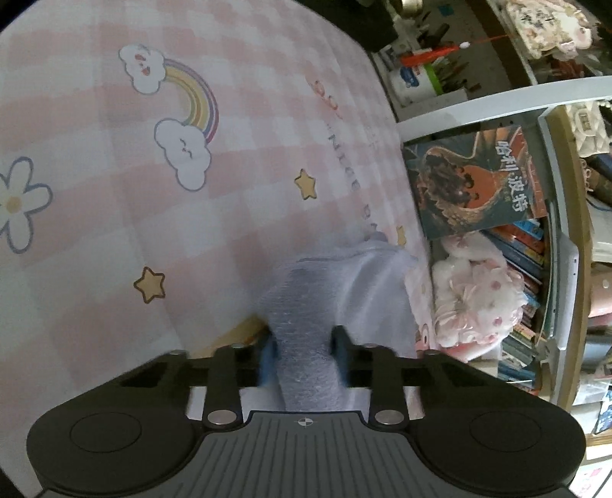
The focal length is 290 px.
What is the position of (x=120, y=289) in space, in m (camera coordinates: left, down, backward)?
(0.081, 0.011, -0.105)

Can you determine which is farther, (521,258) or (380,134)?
(521,258)

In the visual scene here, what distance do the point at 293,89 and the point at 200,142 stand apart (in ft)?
0.415

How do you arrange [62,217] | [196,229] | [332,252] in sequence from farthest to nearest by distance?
[332,252] > [196,229] > [62,217]

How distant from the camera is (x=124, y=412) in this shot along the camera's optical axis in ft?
0.171

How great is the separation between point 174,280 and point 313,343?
2.83 inches

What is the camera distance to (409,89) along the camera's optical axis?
467 millimetres

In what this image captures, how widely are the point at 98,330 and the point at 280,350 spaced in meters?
0.081

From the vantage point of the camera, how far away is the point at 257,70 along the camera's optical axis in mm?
189

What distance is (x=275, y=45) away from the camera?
0.697 feet

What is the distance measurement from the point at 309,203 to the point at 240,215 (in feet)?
0.232

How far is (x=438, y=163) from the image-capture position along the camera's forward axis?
41.8 cm

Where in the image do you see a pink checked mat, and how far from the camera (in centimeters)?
(115, 238), 10.5 centimeters

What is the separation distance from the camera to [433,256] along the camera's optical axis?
0.483 m

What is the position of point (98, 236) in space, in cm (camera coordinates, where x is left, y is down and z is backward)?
(8.9, -1.2, -9.9)

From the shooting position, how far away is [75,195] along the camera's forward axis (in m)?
0.090

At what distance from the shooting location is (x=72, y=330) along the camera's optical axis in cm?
8.5

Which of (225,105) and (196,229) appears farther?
(225,105)
